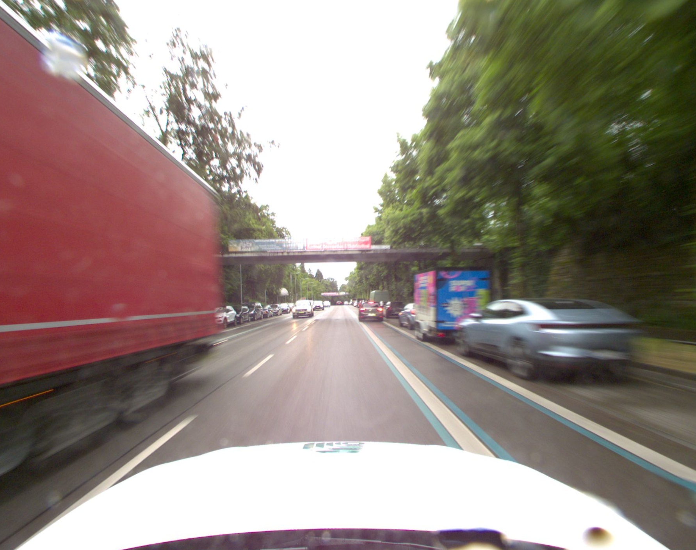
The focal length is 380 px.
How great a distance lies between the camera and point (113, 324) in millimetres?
4189

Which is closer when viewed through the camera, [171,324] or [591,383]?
[171,324]

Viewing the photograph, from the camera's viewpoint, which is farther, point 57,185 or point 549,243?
point 549,243

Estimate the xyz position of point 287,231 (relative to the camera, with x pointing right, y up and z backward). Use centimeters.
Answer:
(-817, 551, -4969)

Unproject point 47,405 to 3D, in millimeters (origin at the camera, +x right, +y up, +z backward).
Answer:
(-2661, -1138, -3137)

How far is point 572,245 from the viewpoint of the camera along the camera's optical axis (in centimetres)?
2063

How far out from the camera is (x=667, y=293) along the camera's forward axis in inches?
589

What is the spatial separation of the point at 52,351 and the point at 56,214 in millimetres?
1289

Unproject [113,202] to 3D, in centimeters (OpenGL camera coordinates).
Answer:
(-285, 85, -448)

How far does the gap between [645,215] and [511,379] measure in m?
12.2

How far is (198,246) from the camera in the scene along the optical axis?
719 cm

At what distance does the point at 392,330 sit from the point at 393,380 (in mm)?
11833

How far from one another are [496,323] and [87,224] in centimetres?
764

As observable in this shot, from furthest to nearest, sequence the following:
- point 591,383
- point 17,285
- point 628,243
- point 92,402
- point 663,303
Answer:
point 628,243 > point 663,303 > point 591,383 > point 92,402 > point 17,285

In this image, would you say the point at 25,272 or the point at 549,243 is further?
the point at 549,243

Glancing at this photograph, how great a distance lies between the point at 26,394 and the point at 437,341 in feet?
40.2

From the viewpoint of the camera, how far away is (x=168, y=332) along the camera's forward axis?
5626mm

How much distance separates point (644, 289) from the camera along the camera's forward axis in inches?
634

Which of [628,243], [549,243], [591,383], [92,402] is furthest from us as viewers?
[549,243]

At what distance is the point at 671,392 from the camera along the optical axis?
20.4 feet

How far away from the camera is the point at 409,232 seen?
2409 centimetres

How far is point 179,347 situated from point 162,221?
198 centimetres

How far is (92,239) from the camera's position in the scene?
4017mm
